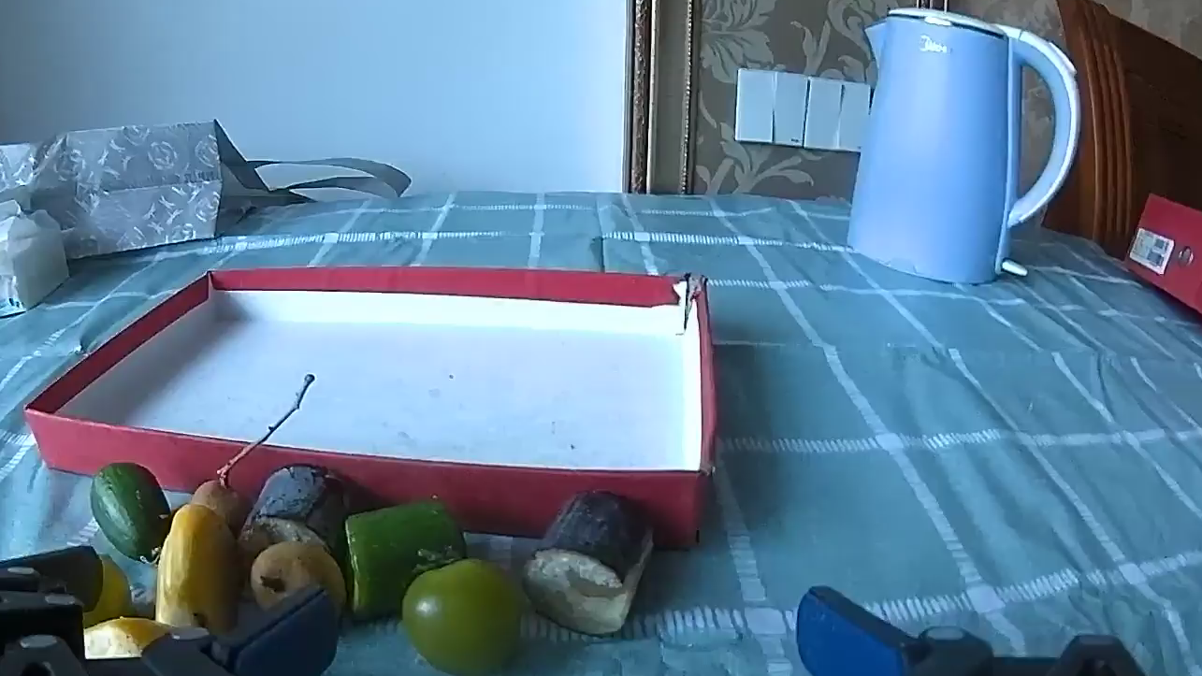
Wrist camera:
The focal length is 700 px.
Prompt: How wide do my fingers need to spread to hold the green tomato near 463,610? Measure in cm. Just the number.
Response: 3.5

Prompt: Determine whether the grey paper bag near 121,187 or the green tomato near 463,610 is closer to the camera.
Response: green tomato

